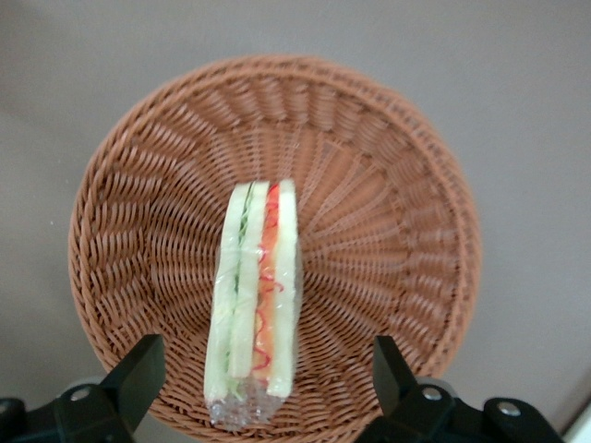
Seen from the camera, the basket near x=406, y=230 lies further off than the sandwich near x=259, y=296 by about 7.8 cm.
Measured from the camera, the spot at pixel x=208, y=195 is 29.0 cm away.
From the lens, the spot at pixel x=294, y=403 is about 29.4 cm away.
